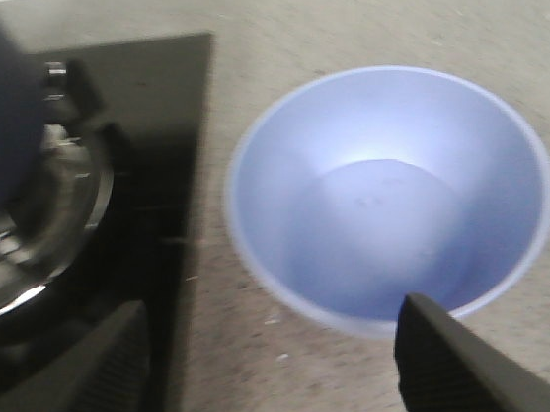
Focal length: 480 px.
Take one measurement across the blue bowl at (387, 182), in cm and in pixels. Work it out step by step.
Actual size ~ 14.9 cm
Edges: (233, 240), (547, 155)
Apparent size = sqrt((547 - 233)**2 + (240 - 155)**2) = 325 px
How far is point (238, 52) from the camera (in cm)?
41.3
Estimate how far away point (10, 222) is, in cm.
28.6
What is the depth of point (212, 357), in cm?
27.2
